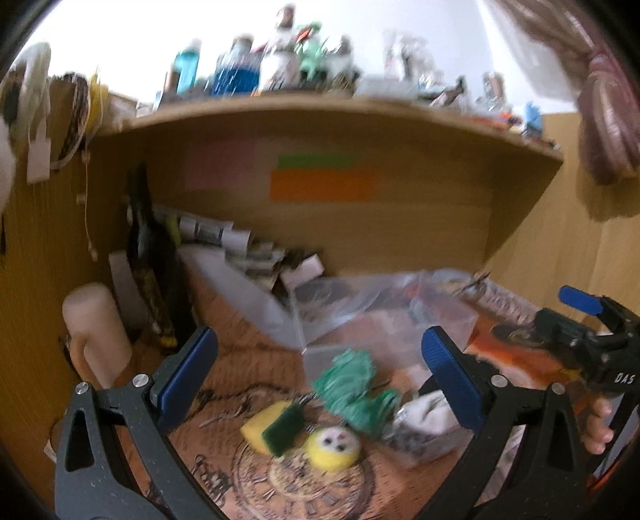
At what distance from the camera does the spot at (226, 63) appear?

Approx. 21.9 centimetres.

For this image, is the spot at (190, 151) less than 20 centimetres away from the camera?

No.

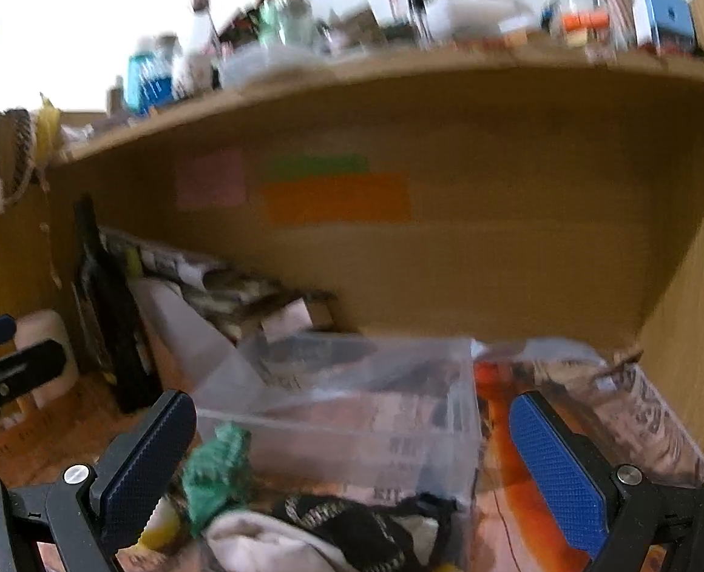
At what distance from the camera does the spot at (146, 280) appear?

Approx. 43.9 centimetres.

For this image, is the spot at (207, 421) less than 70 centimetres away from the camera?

Yes.

